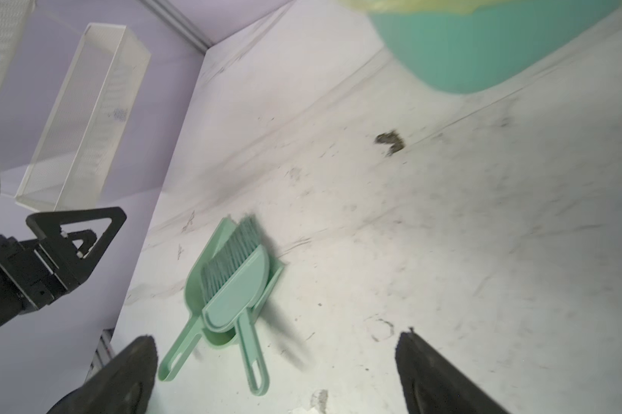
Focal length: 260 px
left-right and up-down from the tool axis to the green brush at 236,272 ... Left 4.6 cm / down 14.7 cm.
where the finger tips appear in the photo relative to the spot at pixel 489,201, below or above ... Below.
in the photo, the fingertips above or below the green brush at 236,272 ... Below.
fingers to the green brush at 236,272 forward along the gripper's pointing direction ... 20.6 cm.
